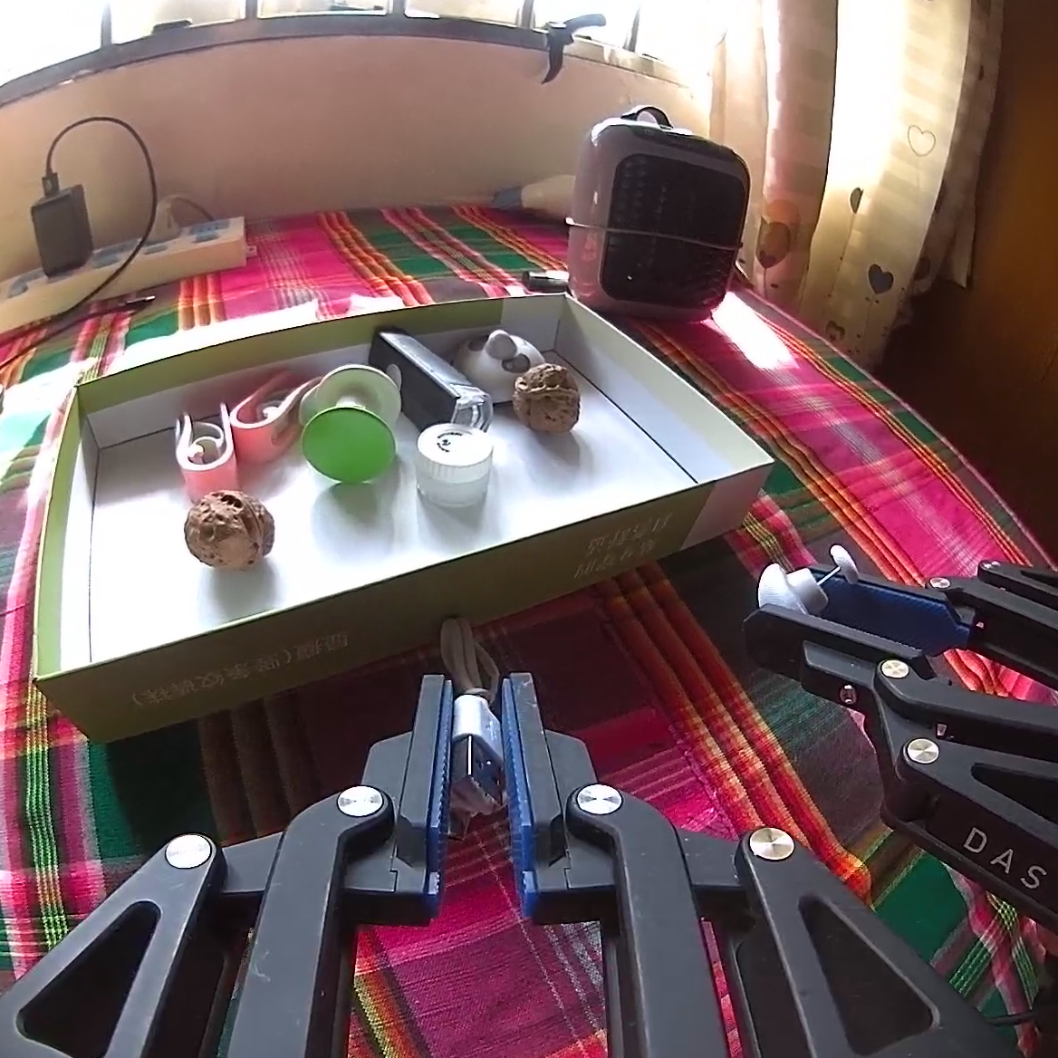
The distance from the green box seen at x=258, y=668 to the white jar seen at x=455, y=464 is 94 millimetres.
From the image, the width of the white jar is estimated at 26 millimetres.
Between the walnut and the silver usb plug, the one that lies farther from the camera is the walnut.
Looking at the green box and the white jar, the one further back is the white jar.
